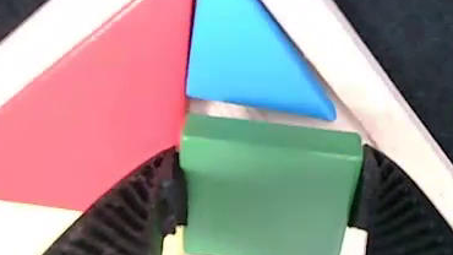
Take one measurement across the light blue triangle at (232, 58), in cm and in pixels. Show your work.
True span ≈ 2.8 cm
Edge pixels: (187, 93), (278, 23)
Apparent span = √((278 - 187)² + (93 - 23)²) = 115 px
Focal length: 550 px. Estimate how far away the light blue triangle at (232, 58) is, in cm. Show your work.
Distance = focal length × true span / apparent span = 550 × 2.8 / 115 = 13.4 cm
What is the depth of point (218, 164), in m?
0.120
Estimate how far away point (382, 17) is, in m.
0.127
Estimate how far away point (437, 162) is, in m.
0.143
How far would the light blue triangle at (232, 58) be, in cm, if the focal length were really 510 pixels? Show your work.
Distance = focal length × true span / apparent span = 510 × 2.8 / 115 = 12.4 cm
